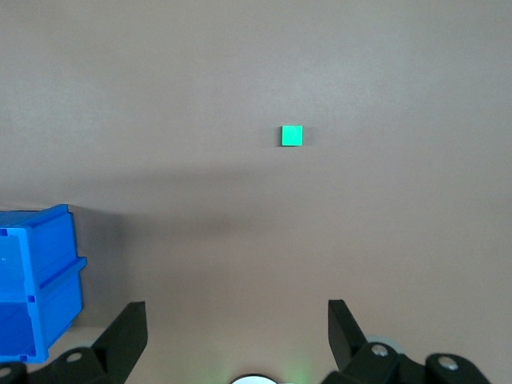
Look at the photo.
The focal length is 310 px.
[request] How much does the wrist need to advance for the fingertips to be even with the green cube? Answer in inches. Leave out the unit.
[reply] 16.1
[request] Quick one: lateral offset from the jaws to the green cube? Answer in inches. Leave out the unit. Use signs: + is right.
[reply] +3.0
